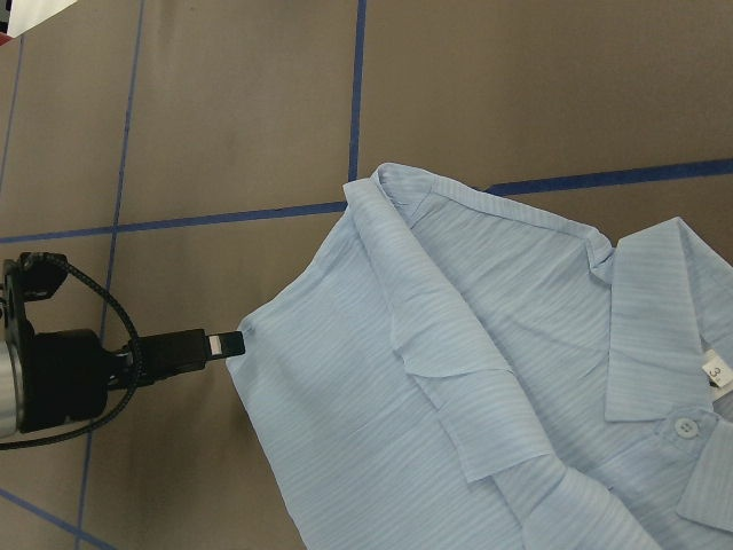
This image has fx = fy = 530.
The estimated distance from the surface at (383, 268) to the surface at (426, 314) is 6cm.
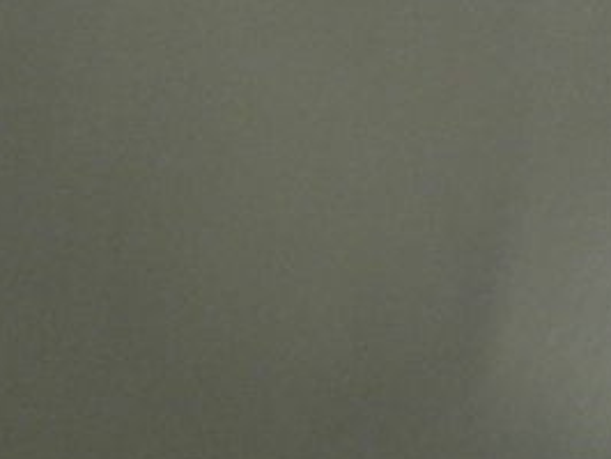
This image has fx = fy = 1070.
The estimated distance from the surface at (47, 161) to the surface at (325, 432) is 8cm.
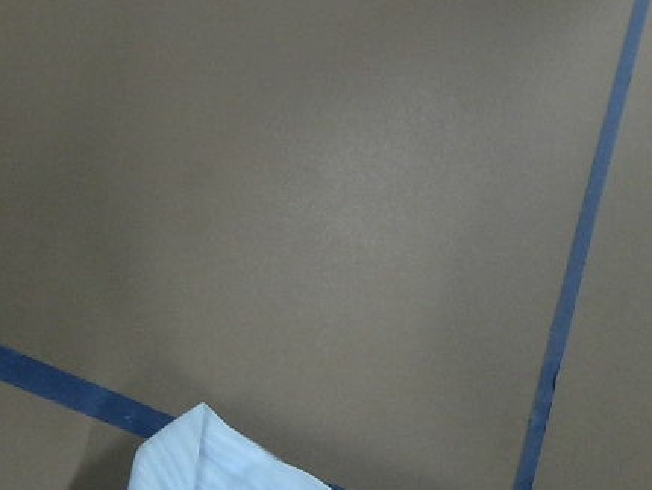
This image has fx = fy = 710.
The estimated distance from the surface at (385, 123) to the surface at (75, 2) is 13cm.
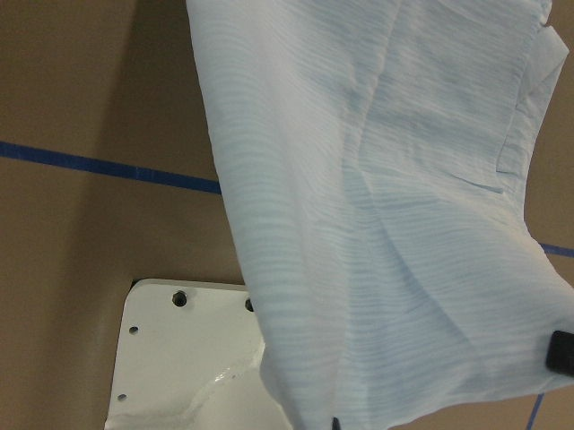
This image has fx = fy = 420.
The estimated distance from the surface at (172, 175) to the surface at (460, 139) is 26cm.
